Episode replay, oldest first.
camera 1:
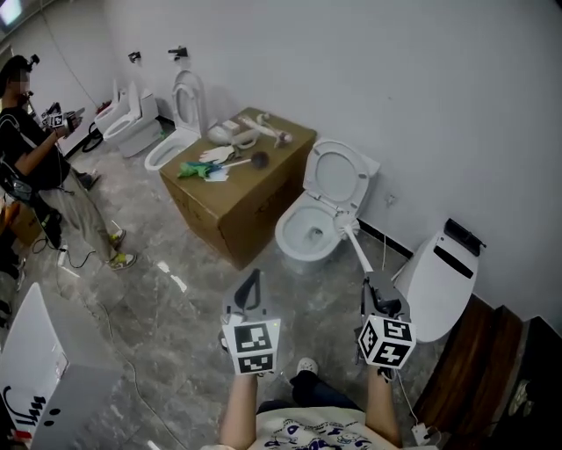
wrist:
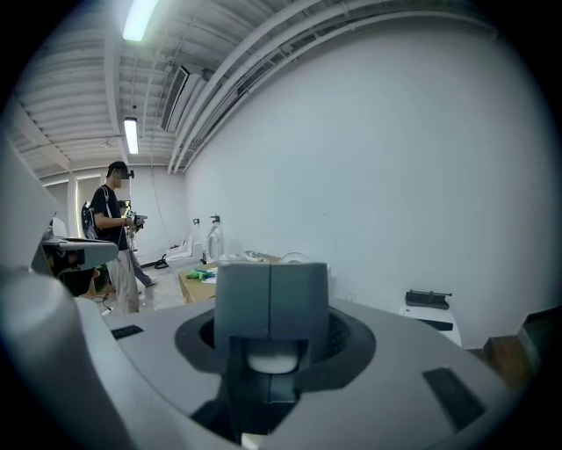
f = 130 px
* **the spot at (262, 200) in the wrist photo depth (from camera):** 131 cm
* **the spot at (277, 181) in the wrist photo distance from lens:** 116 cm
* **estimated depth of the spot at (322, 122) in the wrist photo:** 81 cm
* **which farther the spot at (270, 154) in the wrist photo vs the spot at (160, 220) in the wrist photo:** the spot at (160, 220) in the wrist photo
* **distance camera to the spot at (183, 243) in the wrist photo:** 276 cm
